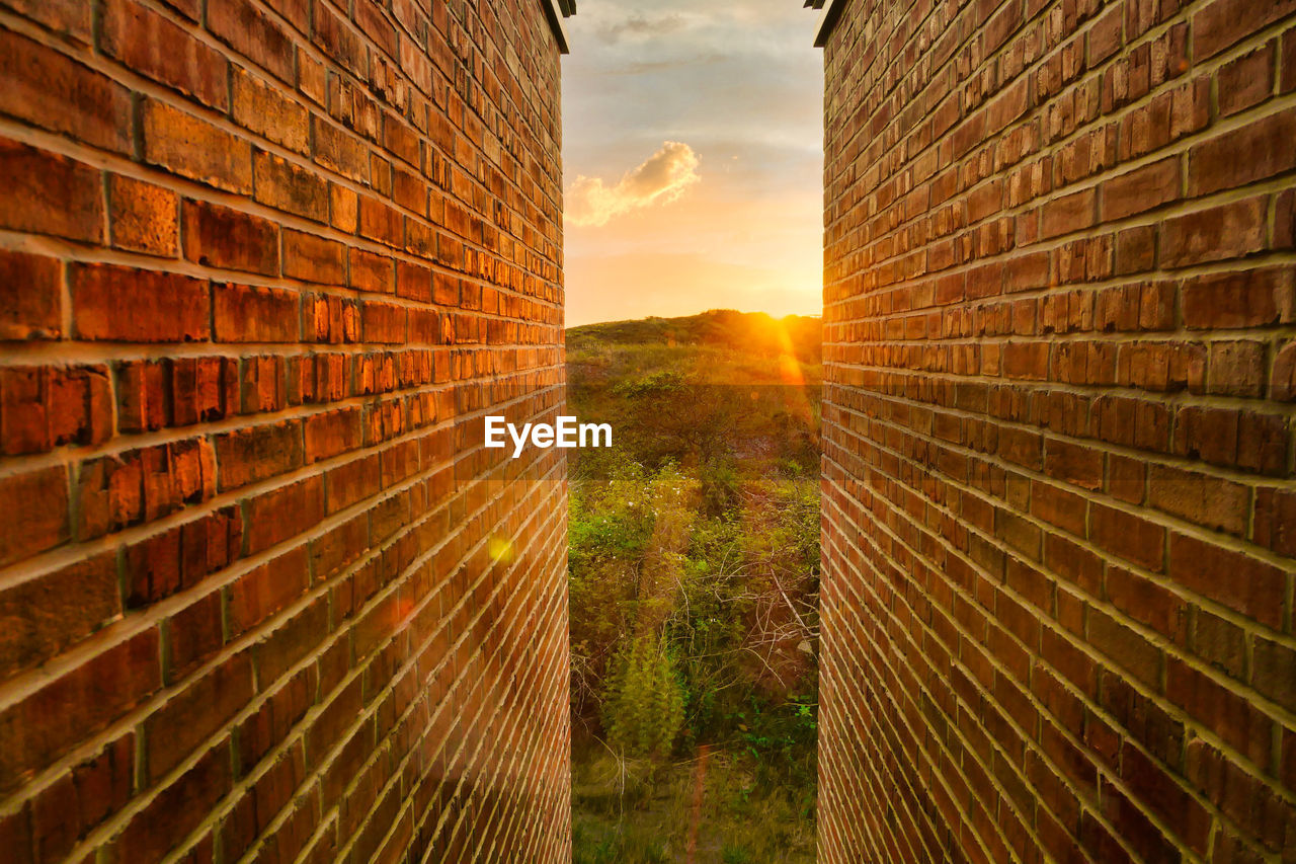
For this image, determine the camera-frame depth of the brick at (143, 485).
90.9 cm
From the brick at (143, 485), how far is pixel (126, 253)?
24.9 cm
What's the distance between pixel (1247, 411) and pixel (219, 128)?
125.6 cm
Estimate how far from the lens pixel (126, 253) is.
90.1 cm
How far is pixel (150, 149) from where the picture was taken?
91.8 cm
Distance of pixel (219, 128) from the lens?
98.0 cm
